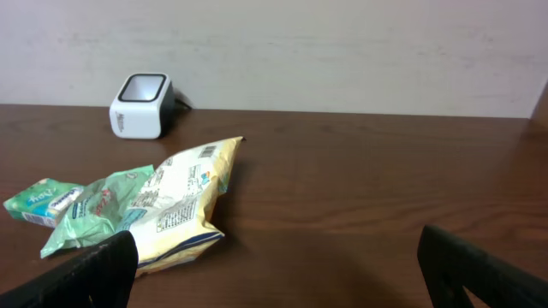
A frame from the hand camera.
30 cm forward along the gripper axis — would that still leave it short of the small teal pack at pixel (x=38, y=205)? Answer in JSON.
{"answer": false}
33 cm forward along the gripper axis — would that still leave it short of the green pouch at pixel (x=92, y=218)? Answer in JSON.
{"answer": false}
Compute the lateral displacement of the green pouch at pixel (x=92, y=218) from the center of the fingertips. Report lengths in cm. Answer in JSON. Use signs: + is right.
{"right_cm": -18.1}
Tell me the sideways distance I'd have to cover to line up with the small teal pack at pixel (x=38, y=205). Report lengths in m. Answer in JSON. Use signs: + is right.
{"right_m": -0.260}
